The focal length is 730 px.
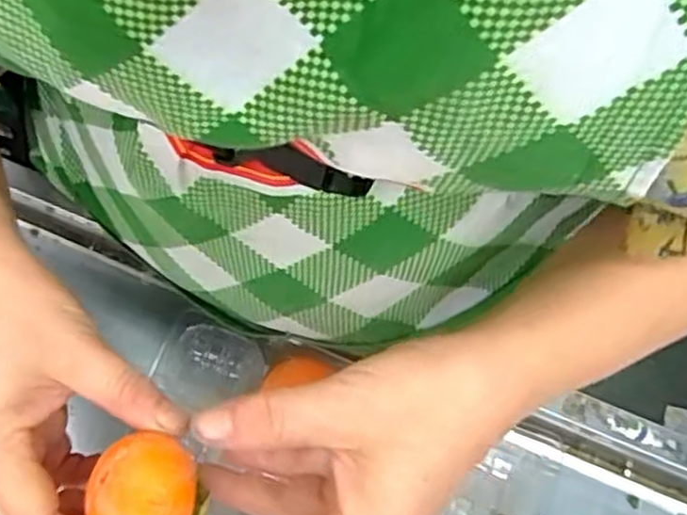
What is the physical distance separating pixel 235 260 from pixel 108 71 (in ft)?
0.482

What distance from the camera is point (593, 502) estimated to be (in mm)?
436

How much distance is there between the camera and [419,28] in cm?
17.1

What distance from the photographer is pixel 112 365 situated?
0.894 ft

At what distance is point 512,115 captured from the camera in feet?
0.622

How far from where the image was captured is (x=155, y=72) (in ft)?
0.585

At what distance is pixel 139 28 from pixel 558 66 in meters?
0.095

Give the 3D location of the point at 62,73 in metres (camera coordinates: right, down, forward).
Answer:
(-0.077, -0.051, 0.193)

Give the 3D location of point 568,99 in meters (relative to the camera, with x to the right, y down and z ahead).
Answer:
(0.050, -0.036, 0.186)

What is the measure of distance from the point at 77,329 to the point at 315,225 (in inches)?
4.02

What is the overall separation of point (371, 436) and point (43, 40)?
15.7cm

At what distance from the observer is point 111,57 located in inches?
6.99

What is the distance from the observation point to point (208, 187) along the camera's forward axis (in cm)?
28.0

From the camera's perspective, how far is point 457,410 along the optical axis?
0.251 meters

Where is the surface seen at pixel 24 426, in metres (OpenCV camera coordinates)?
(-0.121, 0.064, 0.258)

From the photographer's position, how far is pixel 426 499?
0.822ft
